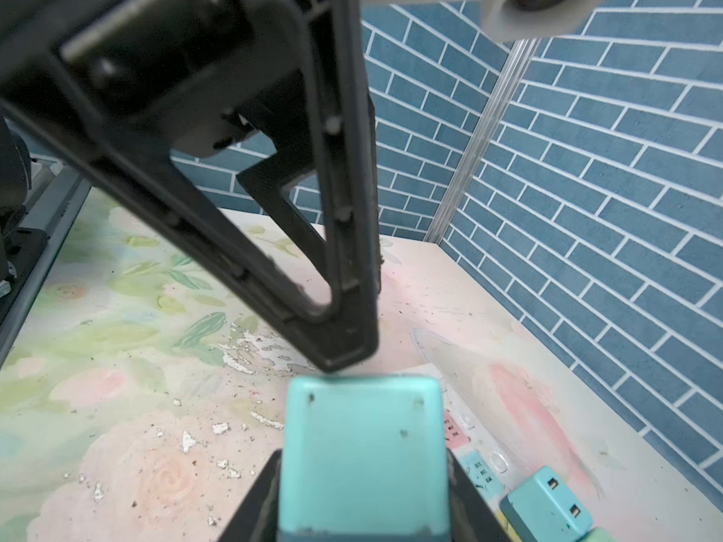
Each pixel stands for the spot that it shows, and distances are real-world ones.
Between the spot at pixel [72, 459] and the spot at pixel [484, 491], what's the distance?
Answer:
31 cm.
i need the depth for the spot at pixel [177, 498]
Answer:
21 cm.
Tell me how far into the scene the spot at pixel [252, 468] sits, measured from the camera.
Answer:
24 cm.
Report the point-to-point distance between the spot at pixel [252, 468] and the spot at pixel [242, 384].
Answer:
8 cm.
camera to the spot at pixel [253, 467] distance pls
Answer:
24 cm.
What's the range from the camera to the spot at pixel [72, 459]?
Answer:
20 cm.
